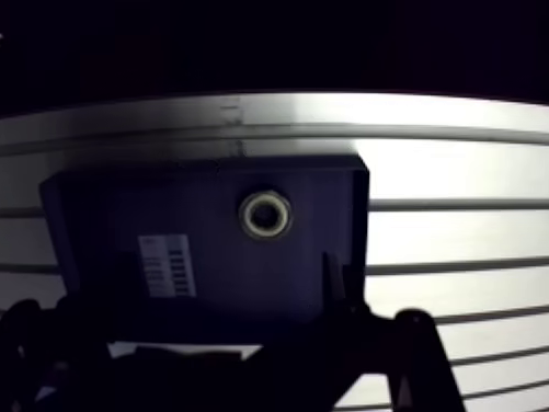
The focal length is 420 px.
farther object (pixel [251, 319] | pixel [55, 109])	Pixel [251, 319]
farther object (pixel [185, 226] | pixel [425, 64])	Pixel [425, 64]
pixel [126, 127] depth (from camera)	259 mm
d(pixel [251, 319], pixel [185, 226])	84 mm
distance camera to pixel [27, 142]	266 mm
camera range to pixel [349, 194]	264 mm
